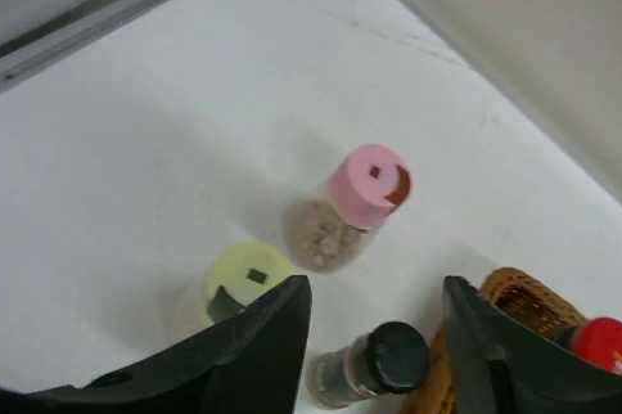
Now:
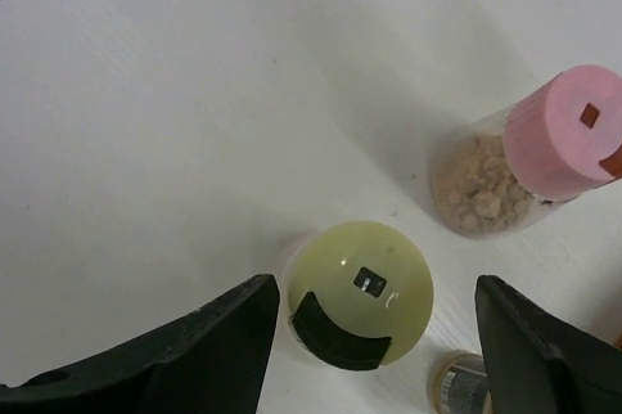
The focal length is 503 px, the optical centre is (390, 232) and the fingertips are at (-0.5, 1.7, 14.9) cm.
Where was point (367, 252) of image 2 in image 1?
[252, 259]
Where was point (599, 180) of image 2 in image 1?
[387, 207]
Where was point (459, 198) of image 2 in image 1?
[308, 245]
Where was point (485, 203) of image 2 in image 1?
[327, 245]
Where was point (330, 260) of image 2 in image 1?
[228, 266]
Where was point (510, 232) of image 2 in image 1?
[348, 262]
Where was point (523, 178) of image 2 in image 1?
[345, 217]
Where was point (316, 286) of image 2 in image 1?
[223, 282]
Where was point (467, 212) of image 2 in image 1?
[315, 254]
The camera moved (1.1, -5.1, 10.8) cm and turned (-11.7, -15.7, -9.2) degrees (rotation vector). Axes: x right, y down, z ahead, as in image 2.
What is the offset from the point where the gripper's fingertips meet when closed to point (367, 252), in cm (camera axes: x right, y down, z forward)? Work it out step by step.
In image 1: (252, 259)
Lens distortion: small
Without the rotation = (252, 259) rotated by (11.7, 15.7, 9.2) degrees = (398, 145)
Shift in y = 145 - 252 = -107 px
Pixels from centre = 145 - 232 = -87 px
Depth = (focal length * move down - pixels from centre * move ahead) / shift = (503 * (-5.1) - (-87) * 10.8) / (-107) = (-2565.3 - (-939.6)) / (-107) = -1625.7 / (-107) = 15.2 cm
Right of the camera = (x - centre x) * depth / focal length = (367 - 390) * 15.2 / 503 = -0.7 cm
Down from the camera = (y - centre y) * depth / focal length = (252 - 232) * 15.2 / 503 = 0.6 cm
Offset = (right, down, depth) - fingertips = (-0.7, 0.6, 15.2) - (-0.5, 1.7, 14.9) = (-0.2, -1.1, 0.3) cm
Between the fingers? maybe
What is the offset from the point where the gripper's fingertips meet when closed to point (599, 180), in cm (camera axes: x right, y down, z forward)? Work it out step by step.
In image 1: (387, 207)
Lens distortion: small
Without the rotation = (387, 207) rotated by (11.7, 15.7, 9.2) degrees = (543, 110)
Shift in y = 110 - 180 = -70 px
Pixels from centre = 110 - 232 = -122 px
Depth = (focal length * move down - pixels from centre * move ahead) / shift = (503 * (-5.1) - (-122) * 10.8) / (-70) = (-2565.3 - (-1317.6)) / (-70) = -1247.7 / (-70) = 17.8 cm
Right of the camera = (x - centre x) * depth / focal length = (599 - 390) * 17.8 / 503 = 7.4 cm
Down from the camera = (y - centre y) * depth / focal length = (180 - 232) * 17.8 / 503 = -1.8 cm
Offset = (right, down, depth) - fingertips = (7.4, -1.8, 17.8) - (-0.5, 1.7, 14.9) = (7.9, -3.5, 2.9) cm
Between the fingers? no
